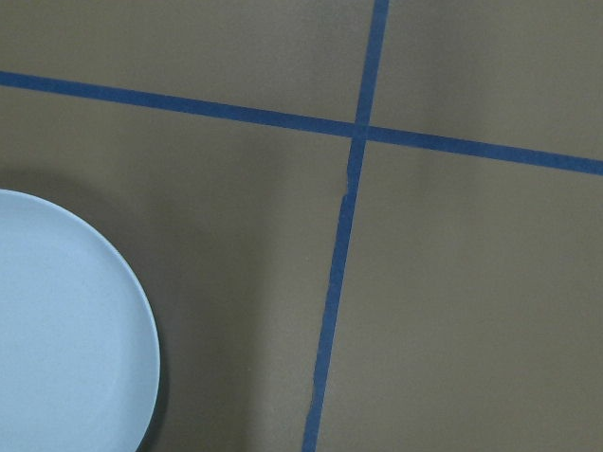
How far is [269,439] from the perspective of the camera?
31.9 cm

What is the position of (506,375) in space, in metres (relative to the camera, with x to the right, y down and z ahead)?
(0.147, 0.108, 0.314)

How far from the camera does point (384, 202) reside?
1.013 feet

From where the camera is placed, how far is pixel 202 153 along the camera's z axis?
30.9 cm

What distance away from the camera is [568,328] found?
1.024 ft

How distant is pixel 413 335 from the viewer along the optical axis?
314 millimetres

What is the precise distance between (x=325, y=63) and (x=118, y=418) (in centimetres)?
28.8

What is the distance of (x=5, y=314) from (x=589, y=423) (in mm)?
428

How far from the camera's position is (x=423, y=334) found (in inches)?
12.34

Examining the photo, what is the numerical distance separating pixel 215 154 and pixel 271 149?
0.04 m

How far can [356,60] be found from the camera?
0.30 meters

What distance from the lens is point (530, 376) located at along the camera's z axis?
31.4 centimetres

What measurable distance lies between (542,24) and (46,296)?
0.40 m

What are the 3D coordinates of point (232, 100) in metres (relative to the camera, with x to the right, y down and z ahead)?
(-0.048, -0.087, 0.306)

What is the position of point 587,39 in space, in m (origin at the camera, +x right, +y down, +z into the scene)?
(0.198, -0.129, 0.301)

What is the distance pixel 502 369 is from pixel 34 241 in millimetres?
345

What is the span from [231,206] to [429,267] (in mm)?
147

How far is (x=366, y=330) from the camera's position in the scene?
314 mm
